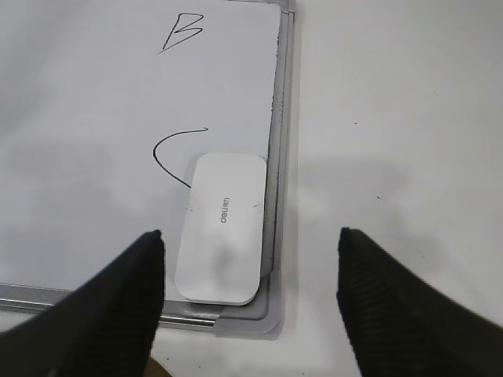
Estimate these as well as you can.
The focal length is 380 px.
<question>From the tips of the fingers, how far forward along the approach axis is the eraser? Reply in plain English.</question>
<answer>The remaining forward travel before the fingers are even with the eraser is 5.9 inches.</answer>
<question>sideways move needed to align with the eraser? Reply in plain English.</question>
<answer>Measured sideways from the fingers, the position of the eraser is 0.7 inches to the left.</answer>
